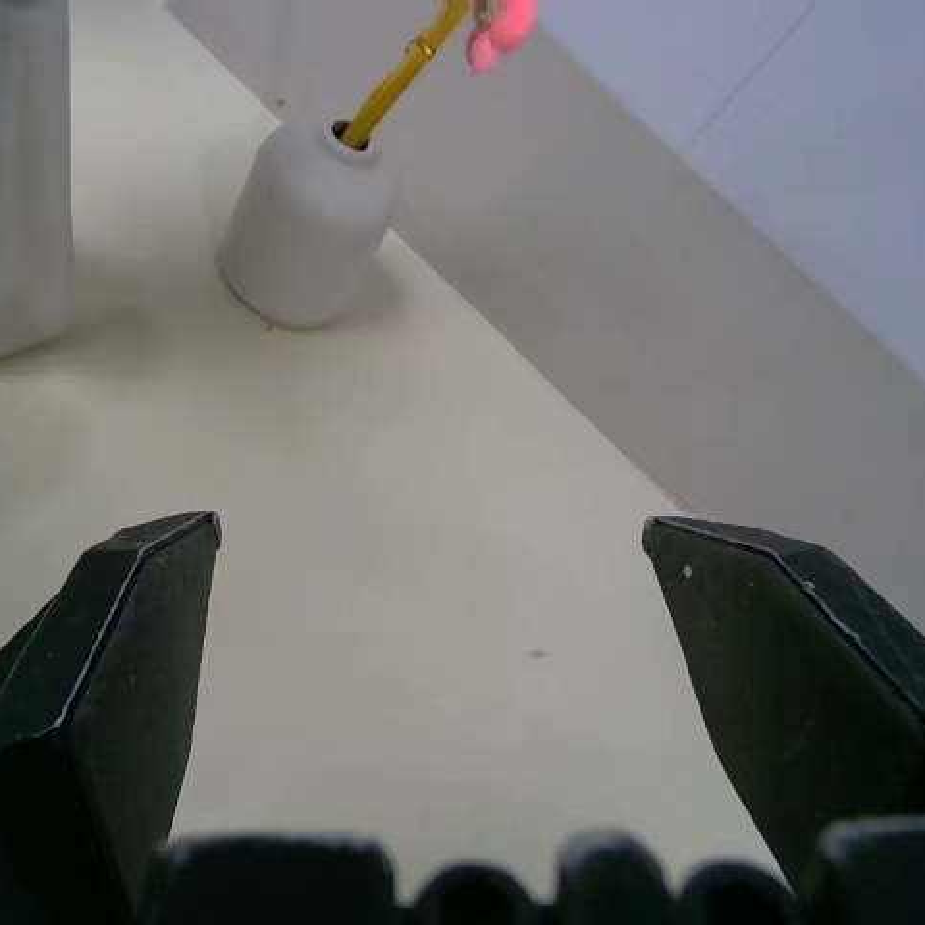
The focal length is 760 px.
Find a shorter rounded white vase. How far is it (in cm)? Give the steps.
Pixel: (317, 203)
Edge pixels: (271, 319), (342, 144)
Apparent span = √((342 - 271)² + (319 - 144)²) = 189 px
Real span ≈ 9.5 cm
Distance = focal length × real span / apparent span = 760 × 9.5 / 189 = 38.2 cm
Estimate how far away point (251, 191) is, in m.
0.38
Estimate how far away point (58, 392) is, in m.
0.34
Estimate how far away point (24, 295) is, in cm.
30.4
